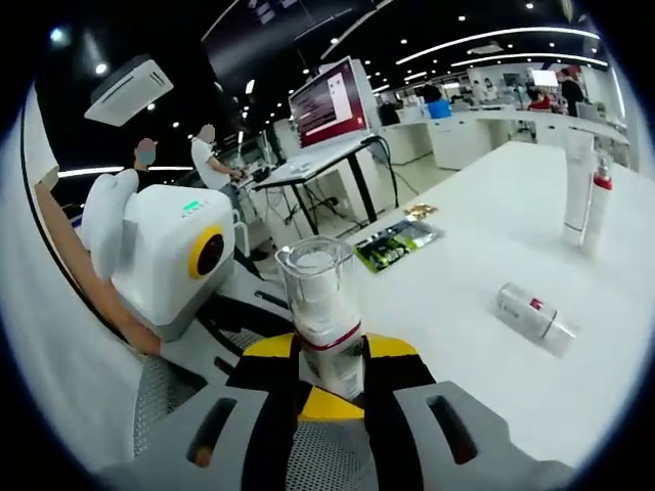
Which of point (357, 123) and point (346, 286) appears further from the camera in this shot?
point (357, 123)

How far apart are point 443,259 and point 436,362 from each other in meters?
0.18

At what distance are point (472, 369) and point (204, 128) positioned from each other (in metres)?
2.48

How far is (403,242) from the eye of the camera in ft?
1.27

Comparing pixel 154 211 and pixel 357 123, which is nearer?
pixel 154 211

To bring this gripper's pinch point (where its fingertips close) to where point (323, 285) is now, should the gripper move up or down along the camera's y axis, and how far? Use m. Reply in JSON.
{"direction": "up", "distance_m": 0.038}

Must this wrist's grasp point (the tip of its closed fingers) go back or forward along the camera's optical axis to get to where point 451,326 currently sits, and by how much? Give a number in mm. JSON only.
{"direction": "forward", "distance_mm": 83}

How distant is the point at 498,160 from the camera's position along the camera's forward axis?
56.2 cm

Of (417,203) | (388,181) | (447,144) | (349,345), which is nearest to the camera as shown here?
(349,345)

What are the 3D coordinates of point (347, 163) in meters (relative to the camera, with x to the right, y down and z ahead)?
(0.165, -0.724, 1.903)

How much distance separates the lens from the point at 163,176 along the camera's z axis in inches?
163.26

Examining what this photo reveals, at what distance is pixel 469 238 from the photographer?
1.058 feet

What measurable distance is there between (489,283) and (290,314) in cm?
26.0

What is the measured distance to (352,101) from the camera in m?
0.50

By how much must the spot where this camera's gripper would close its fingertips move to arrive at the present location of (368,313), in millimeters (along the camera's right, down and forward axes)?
(43, 44, 155)

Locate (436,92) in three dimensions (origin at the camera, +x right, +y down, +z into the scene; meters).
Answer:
(2.329, -3.249, 3.455)

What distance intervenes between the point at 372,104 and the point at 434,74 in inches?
92.54

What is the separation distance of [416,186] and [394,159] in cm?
130.4

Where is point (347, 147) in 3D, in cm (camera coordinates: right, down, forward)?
(4.4, -22.8, 49.1)

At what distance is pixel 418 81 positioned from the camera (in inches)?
168.46

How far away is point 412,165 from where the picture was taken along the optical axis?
3.27 m

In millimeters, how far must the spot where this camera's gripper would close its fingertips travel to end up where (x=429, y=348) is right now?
140

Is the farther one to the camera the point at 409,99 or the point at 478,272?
the point at 409,99

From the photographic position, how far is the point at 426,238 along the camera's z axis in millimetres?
372

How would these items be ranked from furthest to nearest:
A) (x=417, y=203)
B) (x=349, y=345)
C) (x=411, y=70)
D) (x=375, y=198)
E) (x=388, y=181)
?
(x=411, y=70)
(x=388, y=181)
(x=375, y=198)
(x=417, y=203)
(x=349, y=345)

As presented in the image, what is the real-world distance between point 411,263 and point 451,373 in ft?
0.65

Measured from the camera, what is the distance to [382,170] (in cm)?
361.0
